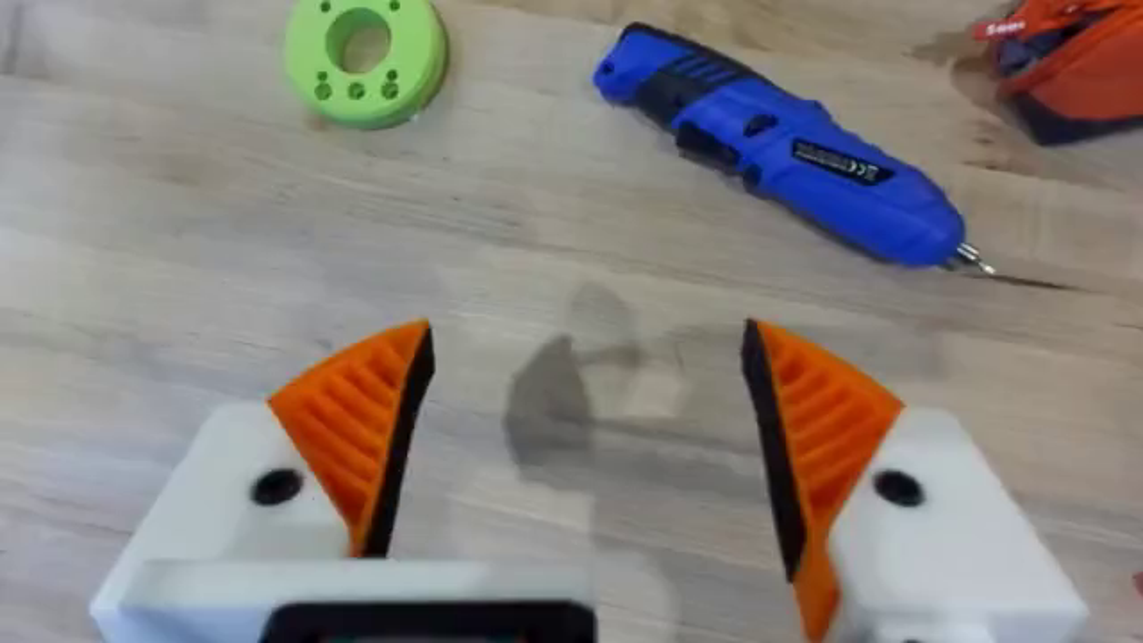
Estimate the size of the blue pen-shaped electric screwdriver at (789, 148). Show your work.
True size ~ 22.5 cm
Edge pixels: (609, 53), (976, 248)
Size in the image = sqrt((976 - 609)**2 + (248 - 53)**2) = 416 px
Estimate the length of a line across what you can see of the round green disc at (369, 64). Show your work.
True size ~ 8.9 cm
Edge pixels: (286, 64), (445, 64)
Size in the image = 445 - 286 = 159 px
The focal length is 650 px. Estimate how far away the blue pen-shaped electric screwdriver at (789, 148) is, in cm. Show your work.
Distance from the camera = focal length * true size / size in the image = 650 * 22.5 / 416 = 35.2 cm
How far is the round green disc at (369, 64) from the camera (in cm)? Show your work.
Distance from the camera = focal length * true size / size in the image = 650 * 8.9 / 159 = 36.4 cm
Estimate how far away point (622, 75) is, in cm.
34.1
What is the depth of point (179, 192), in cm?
38.7
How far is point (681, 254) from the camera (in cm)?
36.5
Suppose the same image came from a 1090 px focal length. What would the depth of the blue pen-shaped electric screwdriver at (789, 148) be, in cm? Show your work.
Distance from the camera = focal length * true size / size in the image = 1090 * 22.5 / 416 = 59.0 cm
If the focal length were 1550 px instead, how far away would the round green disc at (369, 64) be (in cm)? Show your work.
Distance from the camera = focal length * true size / size in the image = 1550 * 8.9 / 159 = 86.8 cm
